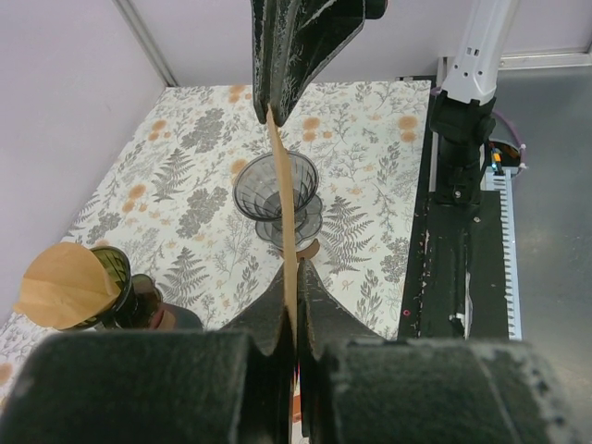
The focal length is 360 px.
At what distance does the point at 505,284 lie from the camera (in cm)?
50.8

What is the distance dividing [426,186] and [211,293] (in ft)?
1.36

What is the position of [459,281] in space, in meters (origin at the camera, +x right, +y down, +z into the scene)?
(0.229, 0.085, 0.525)

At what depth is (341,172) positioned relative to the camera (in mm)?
695

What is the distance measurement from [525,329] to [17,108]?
92.1 cm

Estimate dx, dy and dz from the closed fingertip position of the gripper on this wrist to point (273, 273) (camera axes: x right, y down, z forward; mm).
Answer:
(-45, 64, 458)

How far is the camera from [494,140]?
0.65 meters

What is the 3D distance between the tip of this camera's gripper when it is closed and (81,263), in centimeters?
35.0

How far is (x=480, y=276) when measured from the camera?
0.52 meters

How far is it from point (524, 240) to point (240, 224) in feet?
1.54

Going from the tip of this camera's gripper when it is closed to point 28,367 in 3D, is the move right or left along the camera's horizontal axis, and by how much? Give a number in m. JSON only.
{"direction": "left", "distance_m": 0.023}

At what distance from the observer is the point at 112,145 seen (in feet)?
2.90

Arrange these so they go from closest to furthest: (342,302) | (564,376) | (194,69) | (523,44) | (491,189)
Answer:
(564,376) < (342,302) < (491,189) < (523,44) < (194,69)

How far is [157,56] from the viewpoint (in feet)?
3.20

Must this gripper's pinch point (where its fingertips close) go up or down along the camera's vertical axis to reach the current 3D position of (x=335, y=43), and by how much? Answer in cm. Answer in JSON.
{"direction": "up", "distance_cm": 10.6}

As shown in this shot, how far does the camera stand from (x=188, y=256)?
0.67 meters

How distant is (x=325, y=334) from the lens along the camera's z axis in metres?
0.08

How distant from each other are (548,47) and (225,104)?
0.72 meters

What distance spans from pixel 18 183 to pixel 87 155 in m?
0.16

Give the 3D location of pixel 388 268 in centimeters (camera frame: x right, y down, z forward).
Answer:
(13.6, 7.1, 56.6)

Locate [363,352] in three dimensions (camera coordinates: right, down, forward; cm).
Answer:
(0.6, 1.2, 3.3)

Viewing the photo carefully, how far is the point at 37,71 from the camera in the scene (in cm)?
70.0

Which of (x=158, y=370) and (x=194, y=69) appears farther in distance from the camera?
(x=194, y=69)

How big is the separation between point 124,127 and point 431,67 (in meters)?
0.76

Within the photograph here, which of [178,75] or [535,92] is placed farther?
[178,75]

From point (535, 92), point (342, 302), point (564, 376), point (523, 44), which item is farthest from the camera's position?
point (523, 44)

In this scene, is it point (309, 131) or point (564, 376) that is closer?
point (564, 376)
